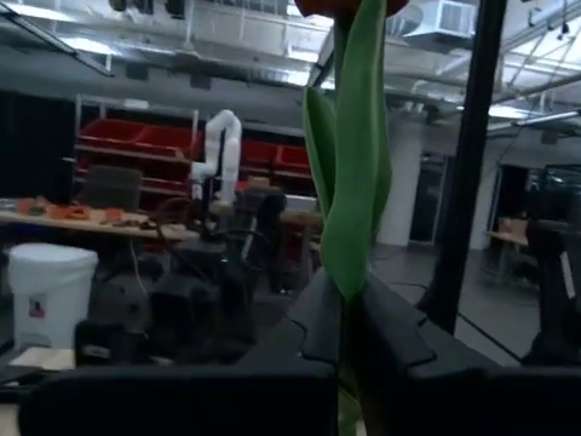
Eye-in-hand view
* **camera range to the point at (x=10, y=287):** 7ft
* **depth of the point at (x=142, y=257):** 11ft
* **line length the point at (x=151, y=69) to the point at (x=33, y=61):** 4ft
